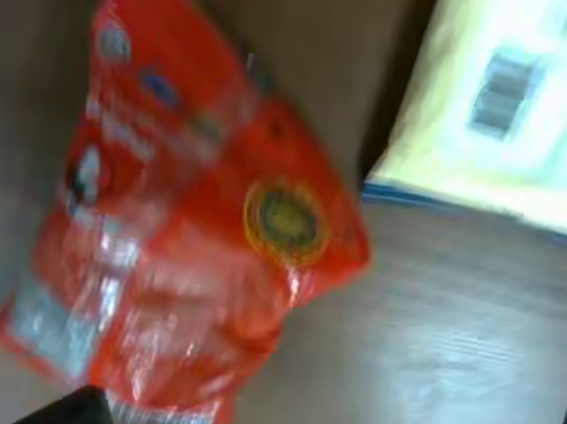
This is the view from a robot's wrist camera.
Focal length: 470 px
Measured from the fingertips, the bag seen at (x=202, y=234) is 7.9 centimetres away.
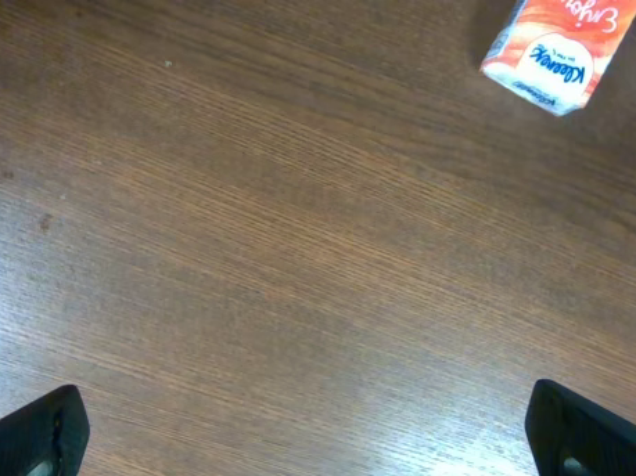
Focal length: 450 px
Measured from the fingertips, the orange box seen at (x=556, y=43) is 22.9 centimetres away.
